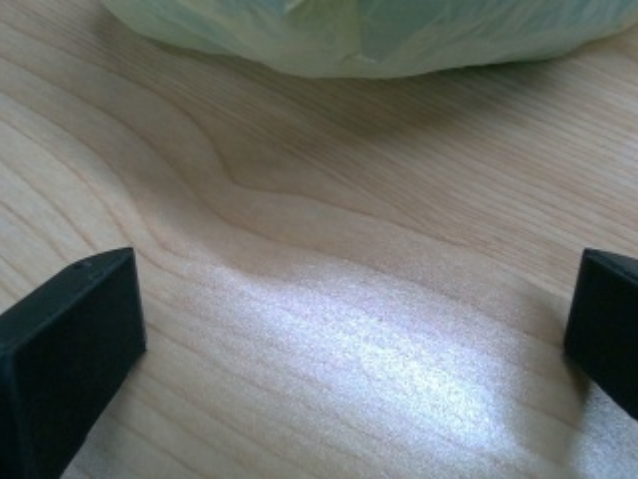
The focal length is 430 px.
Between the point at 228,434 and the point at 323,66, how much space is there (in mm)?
85

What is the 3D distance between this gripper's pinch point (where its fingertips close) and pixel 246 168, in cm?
3.9

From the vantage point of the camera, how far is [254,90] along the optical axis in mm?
132

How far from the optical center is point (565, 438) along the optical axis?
3.59 inches

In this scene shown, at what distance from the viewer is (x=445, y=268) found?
0.11 m

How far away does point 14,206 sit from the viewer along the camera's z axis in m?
0.11

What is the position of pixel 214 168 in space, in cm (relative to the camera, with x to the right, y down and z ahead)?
(-2.9, -2.0, 11.9)

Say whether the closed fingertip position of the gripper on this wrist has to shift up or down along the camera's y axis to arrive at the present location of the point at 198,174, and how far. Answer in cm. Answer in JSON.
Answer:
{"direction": "up", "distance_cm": 2.4}

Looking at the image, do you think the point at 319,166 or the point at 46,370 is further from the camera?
the point at 319,166

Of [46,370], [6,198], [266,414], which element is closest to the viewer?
[46,370]

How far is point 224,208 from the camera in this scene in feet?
0.37

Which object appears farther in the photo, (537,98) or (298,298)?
(537,98)

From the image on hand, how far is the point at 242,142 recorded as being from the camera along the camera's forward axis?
123 millimetres

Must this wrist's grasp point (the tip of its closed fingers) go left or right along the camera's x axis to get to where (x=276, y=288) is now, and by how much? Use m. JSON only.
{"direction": "left", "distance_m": 0.018}

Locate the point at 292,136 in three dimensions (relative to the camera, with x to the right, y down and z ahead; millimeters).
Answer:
(-8, -29, 124)

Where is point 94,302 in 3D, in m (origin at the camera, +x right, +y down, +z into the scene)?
(-0.037, 0.010, 0.070)

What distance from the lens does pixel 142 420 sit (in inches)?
3.59

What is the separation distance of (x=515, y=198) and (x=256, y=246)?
0.07 meters

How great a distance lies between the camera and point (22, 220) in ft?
0.37

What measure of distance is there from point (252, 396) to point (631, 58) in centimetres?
15.3

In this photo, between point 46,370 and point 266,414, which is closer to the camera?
point 46,370

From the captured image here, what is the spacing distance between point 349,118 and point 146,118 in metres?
0.06

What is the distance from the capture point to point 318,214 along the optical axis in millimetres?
113

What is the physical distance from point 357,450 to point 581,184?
91mm

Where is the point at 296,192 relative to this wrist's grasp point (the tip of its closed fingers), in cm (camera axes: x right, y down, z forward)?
(-1.4, -1.9, 0.4)

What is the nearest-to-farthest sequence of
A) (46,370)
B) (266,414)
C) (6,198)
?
(46,370) → (266,414) → (6,198)

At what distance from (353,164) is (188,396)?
7.2 centimetres
